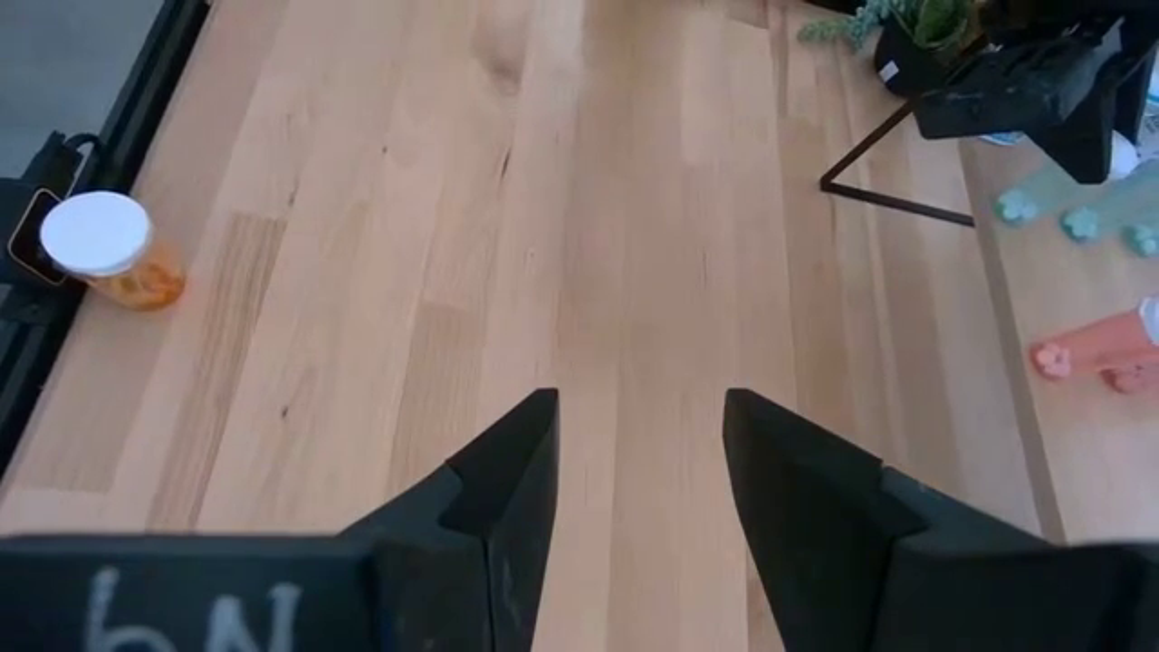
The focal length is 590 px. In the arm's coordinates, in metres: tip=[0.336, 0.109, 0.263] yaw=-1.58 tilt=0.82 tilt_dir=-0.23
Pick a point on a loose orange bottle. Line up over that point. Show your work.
Loose orange bottle: at (107, 249)
Going straight down, the gripper lands at: (487, 540)
Gap right in the picture: about -0.208 m
Gap up in the picture: about 0.126 m
Picture right, in the arm's axes = (cos(yaw), sin(yaw)) = (cos(-1.58), sin(-1.58)) = (-0.009, -1.000)
Picture up, in the arm's axes = (-sin(yaw), cos(yaw)) = (1.000, -0.009)
Move = gap right * picture right + gap up * picture up = -0.208 * (-0.009, -1.000) + 0.126 * (1.000, -0.009) = (0.128, 0.207) m
New position = tip + move = (0.336, 0.109) + (0.128, 0.207) = (0.464, 0.316) m
Length of the move = sqrt(0.128^2 + 0.207^2) = 0.243 m
Lined up to begin with (within 0.02 m)? 0.243 >= 0.02, so no
